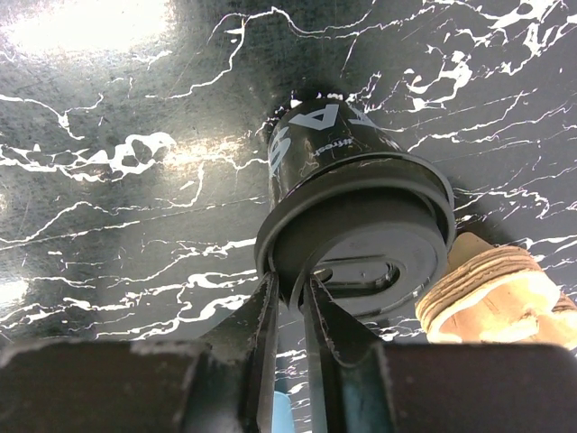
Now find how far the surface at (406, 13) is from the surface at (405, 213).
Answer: Estimated: 12.9 centimetres.
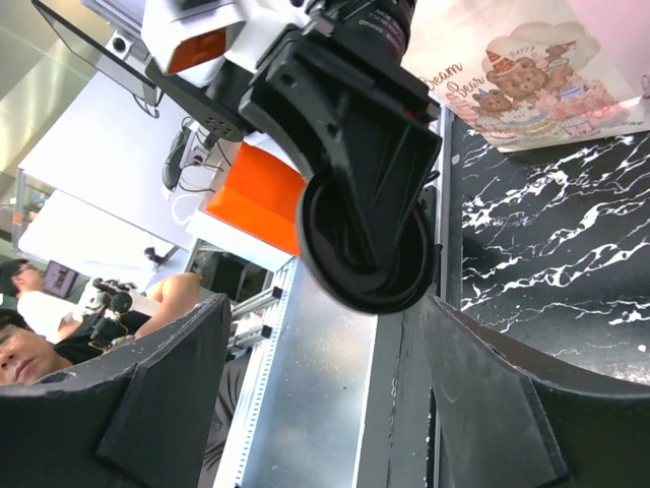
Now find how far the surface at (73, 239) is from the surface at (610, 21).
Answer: Estimated: 343.8 centimetres.
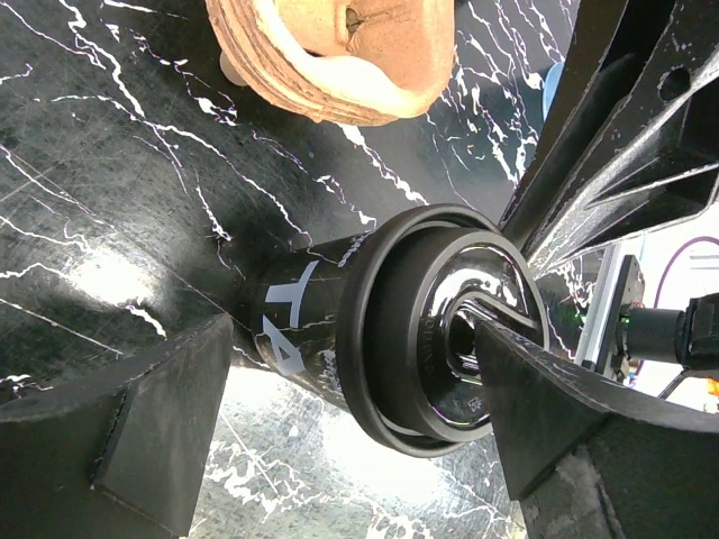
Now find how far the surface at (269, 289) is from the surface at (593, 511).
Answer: Estimated: 14.6 centimetres.
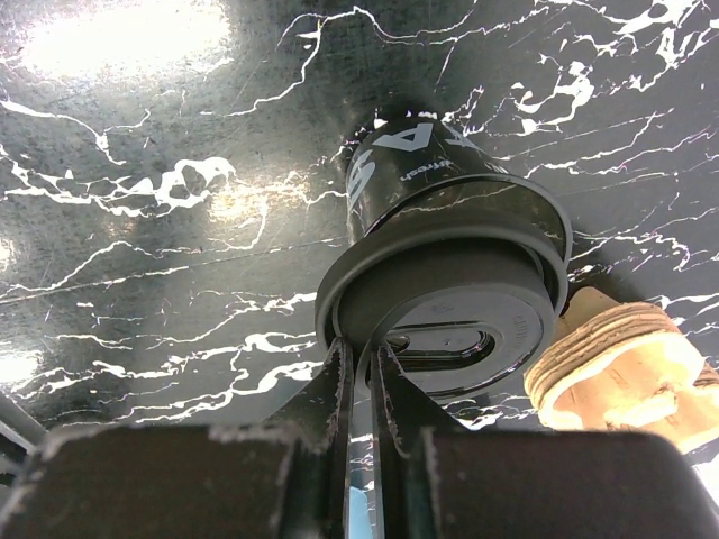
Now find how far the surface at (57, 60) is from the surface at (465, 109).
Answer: Estimated: 18.4 centimetres.
